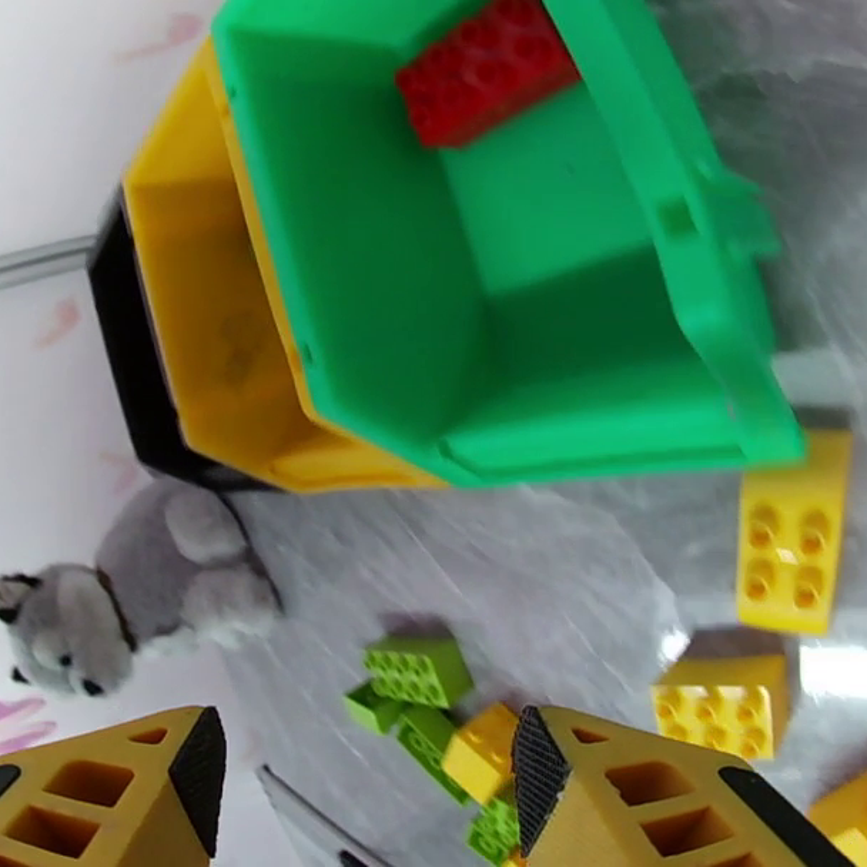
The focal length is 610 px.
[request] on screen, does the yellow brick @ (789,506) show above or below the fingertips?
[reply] In the frame, the yellow brick @ (789,506) is above the fingertips.
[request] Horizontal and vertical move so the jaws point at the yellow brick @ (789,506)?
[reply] 4.3 inches right and 0.4 inches up to line up with the yellow brick @ (789,506).
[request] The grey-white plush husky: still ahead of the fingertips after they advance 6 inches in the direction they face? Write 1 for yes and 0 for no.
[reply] 1
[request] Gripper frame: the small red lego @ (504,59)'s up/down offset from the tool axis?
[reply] I'd say 4.6 inches up.
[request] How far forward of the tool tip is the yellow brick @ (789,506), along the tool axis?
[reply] About 1.8 inches.
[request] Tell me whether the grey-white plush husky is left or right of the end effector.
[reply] Confirmed: left.
